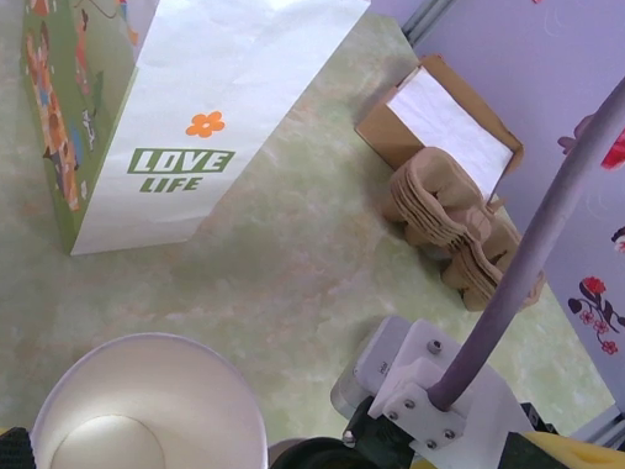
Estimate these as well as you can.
Input: Tool tip moves 10 centimeters along its heading. Still short of the white bag located at <222, 100> afterwards?
Output: yes
Input: From the wrist camera, does the white bag located at <222, 100> show up left or right of the gripper?
Output: left
Input: How much up or down, in end-effector terms, separates the jaws' aim from the white bag located at <222, 100> in centimeters? Digits only. Count down as positive.
Output: -2.1
